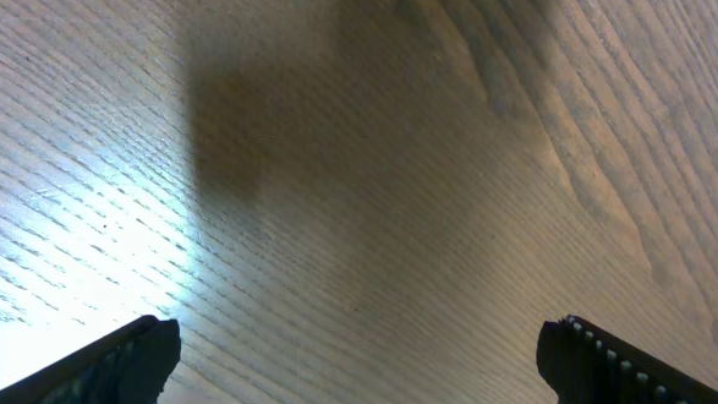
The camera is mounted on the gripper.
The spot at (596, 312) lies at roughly 0.23 metres from the camera.
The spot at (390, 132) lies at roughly 0.17 metres from the camera.
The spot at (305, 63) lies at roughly 0.15 metres from the camera.
